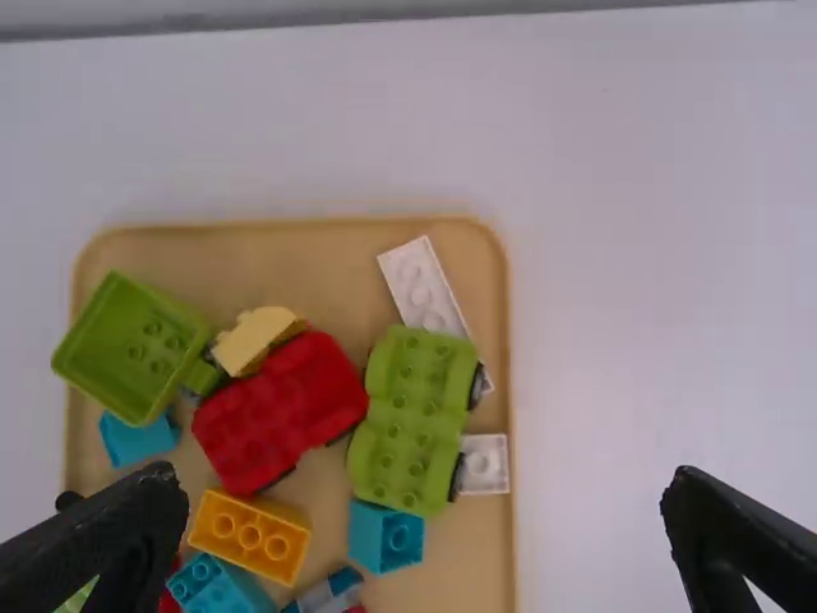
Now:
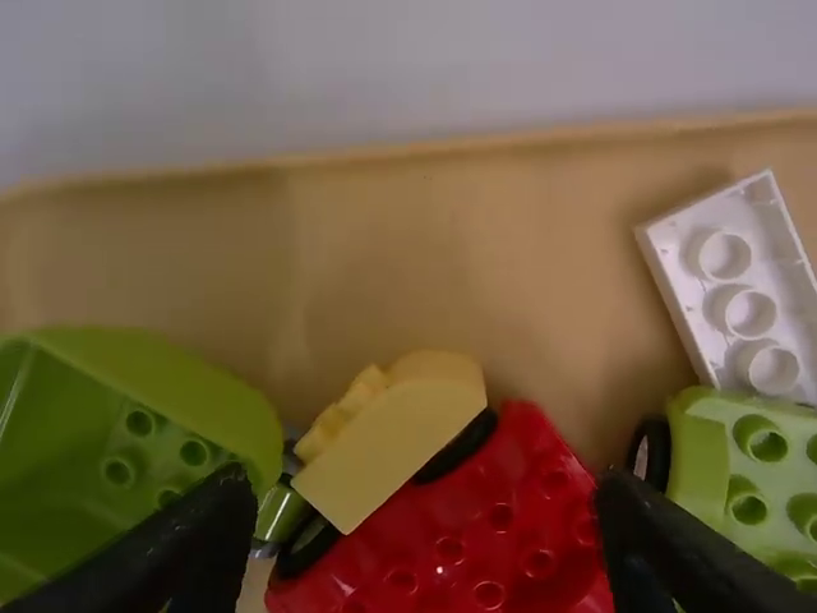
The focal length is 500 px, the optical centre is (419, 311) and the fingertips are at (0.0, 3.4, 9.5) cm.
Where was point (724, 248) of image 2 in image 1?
[413, 270]
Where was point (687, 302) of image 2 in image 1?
[399, 292]
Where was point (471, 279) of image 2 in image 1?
[311, 278]
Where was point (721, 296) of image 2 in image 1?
[412, 290]
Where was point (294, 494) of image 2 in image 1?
[213, 370]
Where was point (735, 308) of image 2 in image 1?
[417, 295]
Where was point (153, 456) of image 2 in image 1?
[152, 344]
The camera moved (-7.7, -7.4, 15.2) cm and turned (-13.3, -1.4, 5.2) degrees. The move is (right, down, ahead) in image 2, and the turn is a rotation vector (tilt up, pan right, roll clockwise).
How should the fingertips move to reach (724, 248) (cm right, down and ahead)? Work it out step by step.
Same point in image 1: (413, 270)
Lens distortion: small
Without the rotation = (413, 270) rotated by (13.3, 1.4, -5.2) degrees = (416, 149)
Shift in x = 416 − 724 = -308 px
Pixels from centre = 416 − 419 = -3 px
Depth = (focal length × move right − pixels from centre × move ahead) ÷ shift = (500 × (-7.7) − (-3) × 15.2) ÷ (-308) = (-3850 − (-45.6)) ÷ (-308) = -3804.4 ÷ (-308) = 12.4 cm
Right of the camera = (x − centre x) × depth ÷ focal length = (724 − 419) × 12.4 ÷ 500 = 7.6 cm
Down from the camera = (y − centre y) × depth ÷ focal length = (248 − 311) × 12.4 ÷ 500 = -1.6 cm
Offset = (right, down, depth) − fingertips = (7.6, -1.6, 12.4) − (0.0, 3.4, 9.5) = (7.6, -5.0, 2.9) cm
Is that point where the fingertips would close? no
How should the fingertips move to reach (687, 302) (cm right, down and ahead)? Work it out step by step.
Same point in image 1: (399, 292)
Lens distortion: small
Without the rotation = (399, 292) rotated by (13.3, 1.4, -5.2) degrees = (404, 174)
Shift in x = 404 − 687 = -283 px
Pixels from centre = 404 − 419 = -15 px
Depth = (focal length × move right − pixels from centre × move ahead) ÷ shift = (500 × (-7.7) − (-15) × 15.2) ÷ (-283) = (-3850 − (-228)) ÷ (-283) = -3622 ÷ (-283) = 12.8 cm
Right of the camera = (x − centre x) × depth ÷ focal length = (687 − 419) × 12.8 ÷ 500 = 6.9 cm
Down from the camera = (y − centre y) × depth ÷ focal length = (302 − 311) × 12.8 ÷ 500 = -0.2 cm
Offset = (right, down, depth) − fingertips = (6.9, -0.2, 12.8) − (0.0, 3.4, 9.5) = (6.9, -3.6, 3.3) cm
Is that point where the fingertips would close? no
